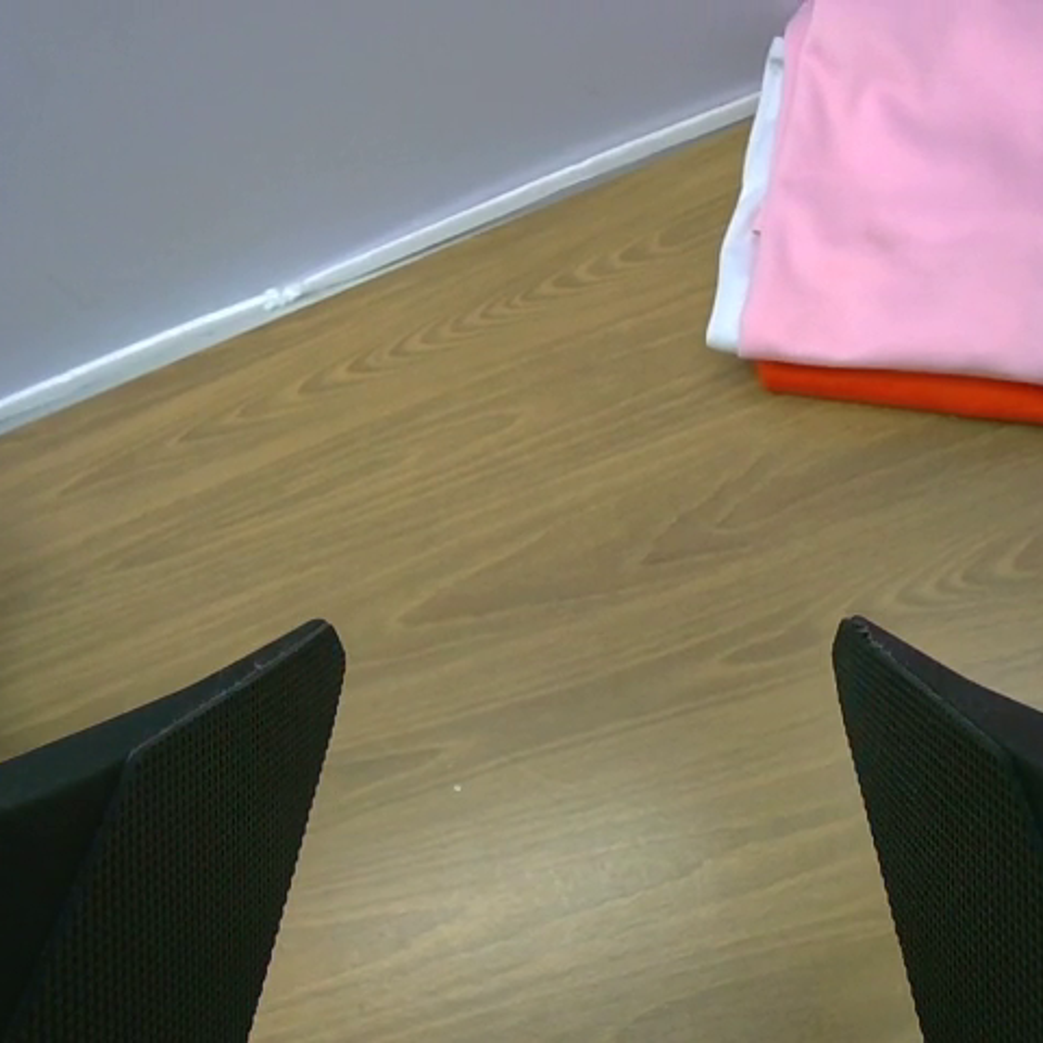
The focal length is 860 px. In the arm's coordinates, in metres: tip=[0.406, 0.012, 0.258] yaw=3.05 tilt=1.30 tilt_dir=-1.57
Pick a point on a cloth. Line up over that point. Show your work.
Cloth: pixel (1037, 194)
Where the gripper would land: (784, 792)
Offset right in the image ≈ 0.138 m
Offset up in the image ≈ 0.236 m
Image right, in the arm's axes = (cos(yaw), sin(yaw)) = (cos(3.05), sin(3.05)) = (-0.996, 0.091)
Image up, in the arm's axes = (-sin(yaw), cos(yaw)) = (-0.091, -0.996)
Move = offset right × image right + offset up × image up = 0.138 × (-0.996, 0.091) + 0.236 × (-0.091, -0.996) = (-0.159, -0.222) m
New position = tip + move = (0.406, 0.012) + (-0.159, -0.222) = (0.247, -0.210) m
Length of the move = √((-0.159)² + (-0.222)²) = 0.273 m
Lined up before moving (within 0.02 m)? 0.273 ≥ 0.02, so no
